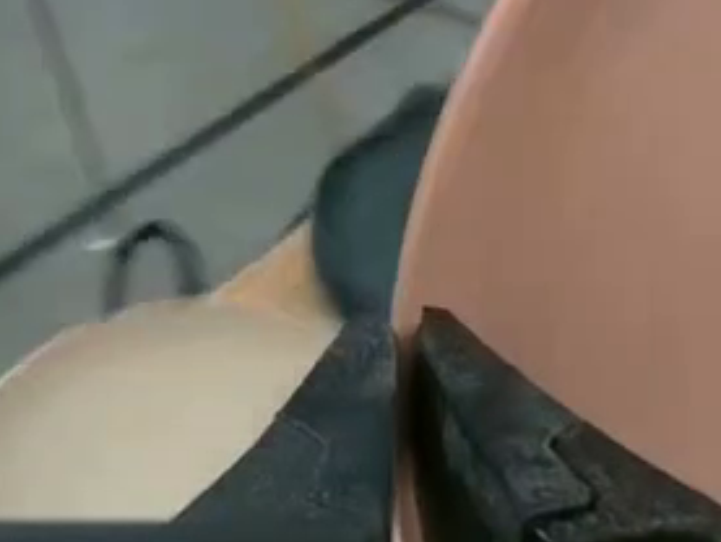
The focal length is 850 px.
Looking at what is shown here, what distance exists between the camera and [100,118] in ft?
7.392

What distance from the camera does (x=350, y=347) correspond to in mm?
93

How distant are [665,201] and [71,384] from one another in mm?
282

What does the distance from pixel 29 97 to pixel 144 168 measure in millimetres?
497

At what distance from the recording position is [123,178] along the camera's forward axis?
2074 millimetres

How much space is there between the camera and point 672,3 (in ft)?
0.375

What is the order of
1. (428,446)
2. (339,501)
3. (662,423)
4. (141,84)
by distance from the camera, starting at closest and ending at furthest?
(339,501) < (428,446) < (662,423) < (141,84)

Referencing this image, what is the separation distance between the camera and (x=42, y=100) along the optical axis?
7.580ft

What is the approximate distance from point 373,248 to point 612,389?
0.908ft

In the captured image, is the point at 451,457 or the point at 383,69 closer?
the point at 451,457

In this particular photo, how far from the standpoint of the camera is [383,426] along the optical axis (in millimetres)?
76

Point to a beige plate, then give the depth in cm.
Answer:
[131,431], 35.2 cm

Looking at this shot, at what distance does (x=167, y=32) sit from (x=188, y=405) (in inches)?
95.24

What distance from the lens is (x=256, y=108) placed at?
2.314 m

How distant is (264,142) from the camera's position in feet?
7.289

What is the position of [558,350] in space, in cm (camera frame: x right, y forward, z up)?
(2.9, 12.5, -1.1)

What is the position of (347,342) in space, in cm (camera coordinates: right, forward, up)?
(-0.2, 9.5, -0.8)

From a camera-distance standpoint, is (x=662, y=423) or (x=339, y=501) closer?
(x=339, y=501)
